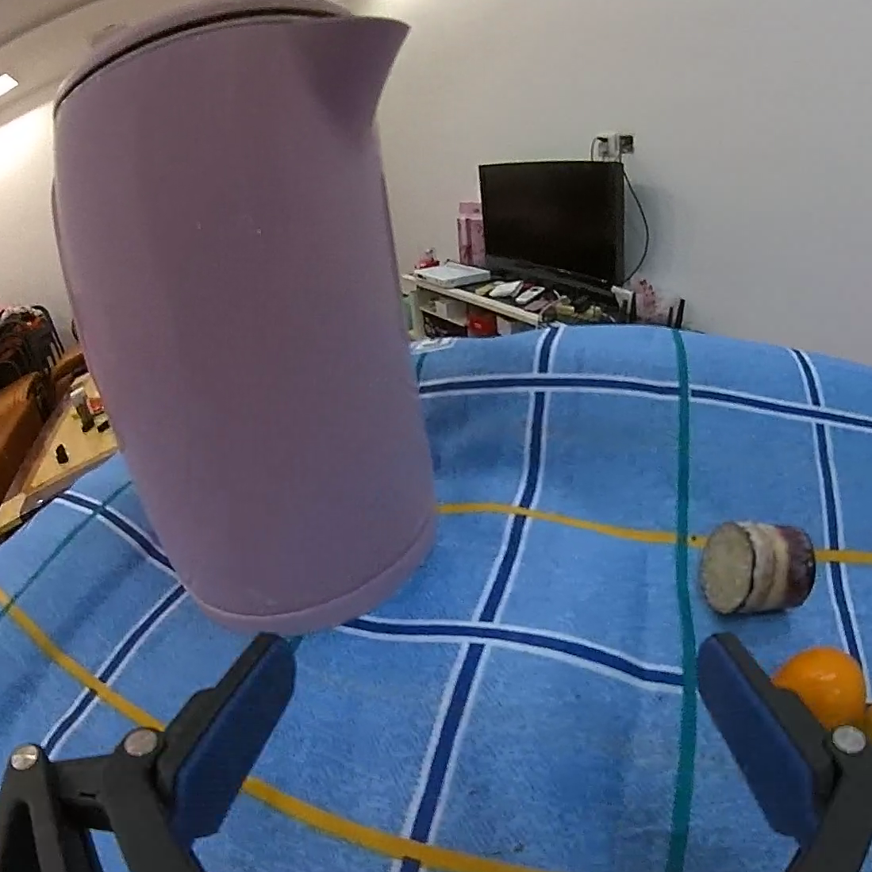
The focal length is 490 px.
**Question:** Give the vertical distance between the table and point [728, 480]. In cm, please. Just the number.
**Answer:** 2.2

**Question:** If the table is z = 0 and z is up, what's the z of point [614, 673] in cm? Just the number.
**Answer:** 0.0

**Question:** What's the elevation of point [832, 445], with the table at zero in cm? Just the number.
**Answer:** 4.6

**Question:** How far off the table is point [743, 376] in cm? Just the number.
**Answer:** 6.1

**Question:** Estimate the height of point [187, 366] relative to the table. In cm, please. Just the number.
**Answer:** 9.3

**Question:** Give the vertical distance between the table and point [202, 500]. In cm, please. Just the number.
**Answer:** 4.5

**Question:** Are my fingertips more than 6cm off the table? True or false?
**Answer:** False

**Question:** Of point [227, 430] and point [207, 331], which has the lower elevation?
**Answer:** point [227, 430]

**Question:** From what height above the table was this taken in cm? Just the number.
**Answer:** 13.8

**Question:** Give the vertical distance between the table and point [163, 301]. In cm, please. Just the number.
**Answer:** 11.4

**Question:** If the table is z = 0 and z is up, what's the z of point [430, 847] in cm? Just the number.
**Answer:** 0.0

